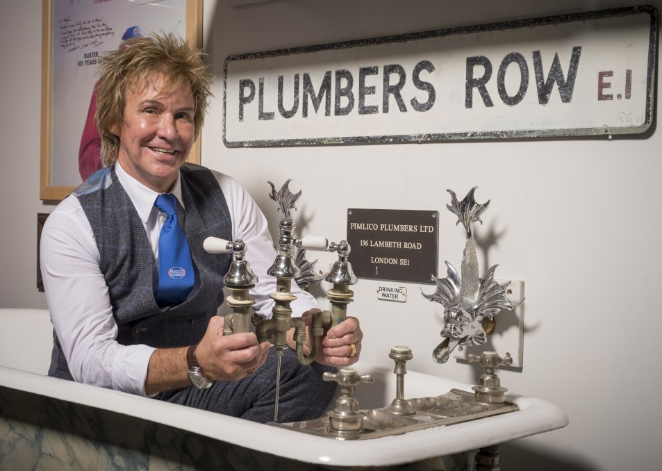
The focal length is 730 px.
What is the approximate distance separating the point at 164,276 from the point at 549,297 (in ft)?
2.53

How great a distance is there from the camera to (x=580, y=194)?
4.51ft

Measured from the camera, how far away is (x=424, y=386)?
1400mm

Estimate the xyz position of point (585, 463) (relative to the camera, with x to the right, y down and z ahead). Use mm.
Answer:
(484, 432, 1387)

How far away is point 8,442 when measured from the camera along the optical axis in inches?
54.5

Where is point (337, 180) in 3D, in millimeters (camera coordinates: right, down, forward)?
(16, -128, 1713)

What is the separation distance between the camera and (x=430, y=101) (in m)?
1.54

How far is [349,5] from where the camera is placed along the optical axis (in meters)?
1.68

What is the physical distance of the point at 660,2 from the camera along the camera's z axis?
4.20ft

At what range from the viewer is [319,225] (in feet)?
5.73

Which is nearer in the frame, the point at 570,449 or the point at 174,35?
the point at 570,449

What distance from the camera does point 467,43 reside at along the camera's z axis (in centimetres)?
149

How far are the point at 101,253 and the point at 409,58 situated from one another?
76 centimetres

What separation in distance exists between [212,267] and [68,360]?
0.37 m

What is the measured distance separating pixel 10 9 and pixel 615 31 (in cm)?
201

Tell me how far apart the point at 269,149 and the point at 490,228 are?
2.07 ft

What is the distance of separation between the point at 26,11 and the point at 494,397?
80.2 inches

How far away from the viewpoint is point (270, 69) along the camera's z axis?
1806mm

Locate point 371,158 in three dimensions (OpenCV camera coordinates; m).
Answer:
(0.09, -0.17, 1.65)

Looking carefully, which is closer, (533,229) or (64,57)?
(533,229)

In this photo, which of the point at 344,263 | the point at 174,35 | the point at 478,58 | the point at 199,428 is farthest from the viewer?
the point at 174,35

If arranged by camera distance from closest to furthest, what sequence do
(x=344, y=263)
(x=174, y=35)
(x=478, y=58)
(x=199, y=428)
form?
(x=199, y=428) → (x=344, y=263) → (x=478, y=58) → (x=174, y=35)

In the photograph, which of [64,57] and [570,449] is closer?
[570,449]
